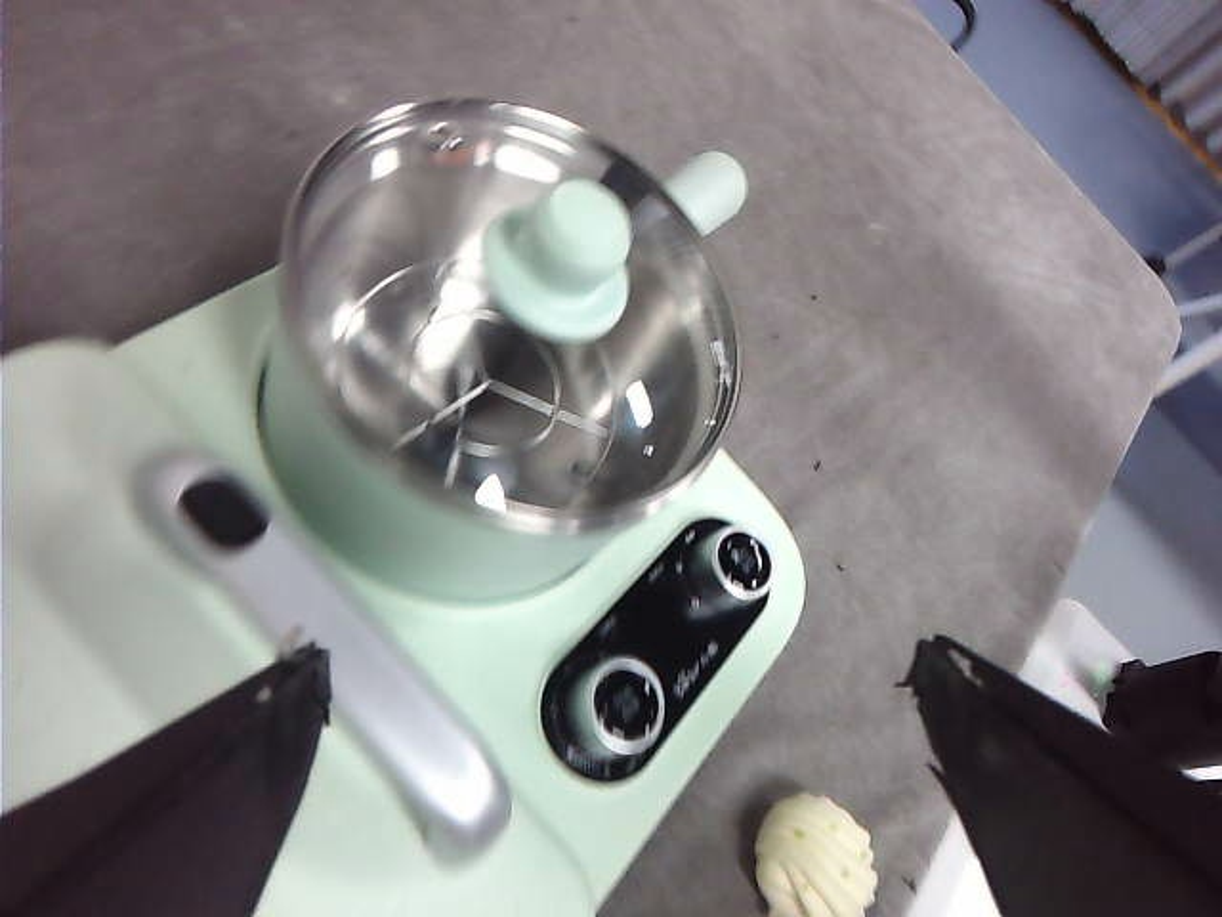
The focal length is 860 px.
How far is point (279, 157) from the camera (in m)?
0.44
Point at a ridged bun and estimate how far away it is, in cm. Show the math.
Position in the image: (818, 854)
Edge pixels: (755, 854), (873, 854)
Apparent size = 873 − 755 = 118 px
Physical size ≈ 5.3 cm
Depth = focal length × physical size ÷ apparent size = 860 × 5.3 ÷ 118 = 38.6 cm
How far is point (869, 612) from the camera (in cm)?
48.7
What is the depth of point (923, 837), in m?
0.44
